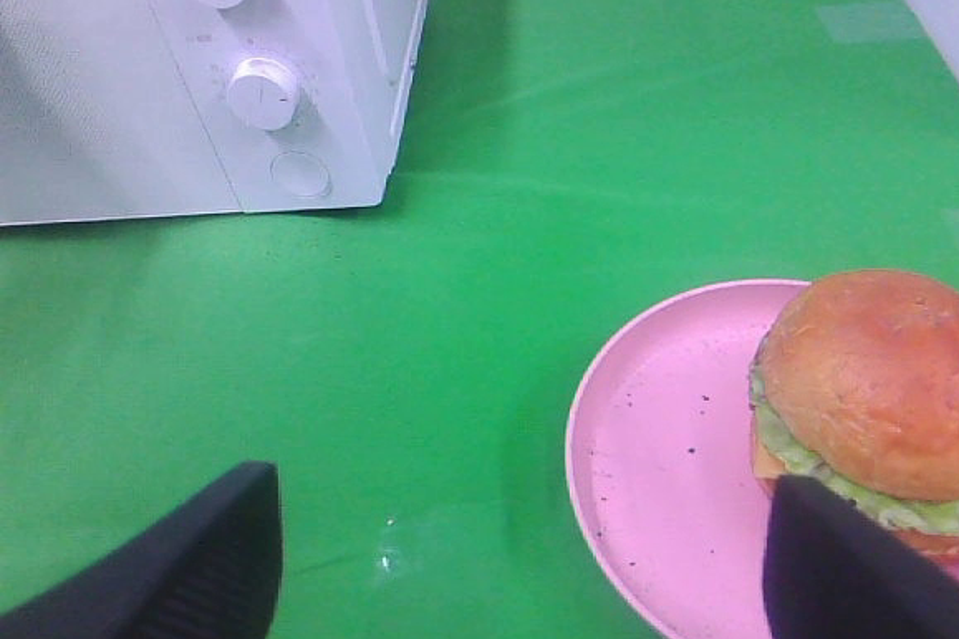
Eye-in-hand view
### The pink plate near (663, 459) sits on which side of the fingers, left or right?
To reach the pink plate near (663, 459), the hand has to go right.

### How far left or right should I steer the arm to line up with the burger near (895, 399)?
The lateral shift required before the jaws line up with the burger near (895, 399) is 13.9 centimeters to the right.

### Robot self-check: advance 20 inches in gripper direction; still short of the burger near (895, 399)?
No

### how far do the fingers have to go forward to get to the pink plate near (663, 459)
The fingertips would draw level with the pink plate near (663, 459) after a forward move of 24.8 centimeters.

